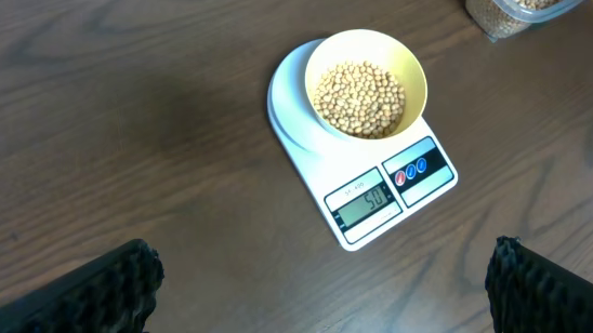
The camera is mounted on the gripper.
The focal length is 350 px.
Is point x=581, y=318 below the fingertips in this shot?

Yes.

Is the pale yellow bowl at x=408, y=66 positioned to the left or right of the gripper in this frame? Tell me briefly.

My answer: right.

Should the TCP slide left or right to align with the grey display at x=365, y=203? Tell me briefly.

Right, judging by the image.

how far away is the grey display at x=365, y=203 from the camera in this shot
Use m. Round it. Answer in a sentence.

The camera is 0.36 metres from the grey display at x=365, y=203.

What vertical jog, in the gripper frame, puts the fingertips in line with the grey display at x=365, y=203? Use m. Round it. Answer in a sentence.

The up/down move of the end effector in its own frame that lines it up with the grey display at x=365, y=203 is 0.15 metres down.

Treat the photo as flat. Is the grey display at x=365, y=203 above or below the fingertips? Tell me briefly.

In the photo, the grey display at x=365, y=203 is above the fingertips.

